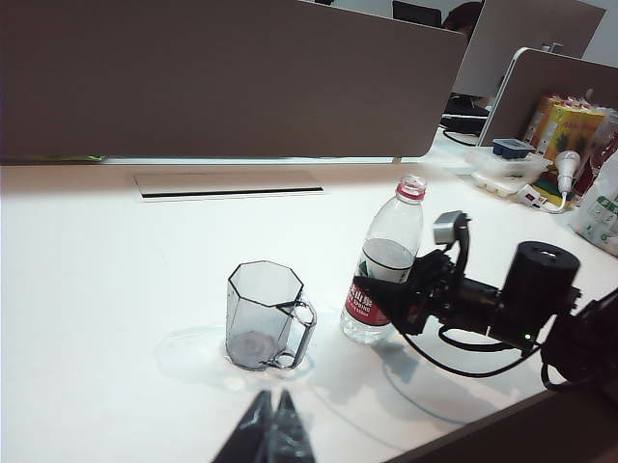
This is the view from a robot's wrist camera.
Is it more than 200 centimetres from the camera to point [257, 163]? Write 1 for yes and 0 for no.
0
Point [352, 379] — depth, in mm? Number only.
523
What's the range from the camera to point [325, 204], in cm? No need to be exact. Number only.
91
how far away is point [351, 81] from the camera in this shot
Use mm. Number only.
969
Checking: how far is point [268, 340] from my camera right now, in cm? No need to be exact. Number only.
48
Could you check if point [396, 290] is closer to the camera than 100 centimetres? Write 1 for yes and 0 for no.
1
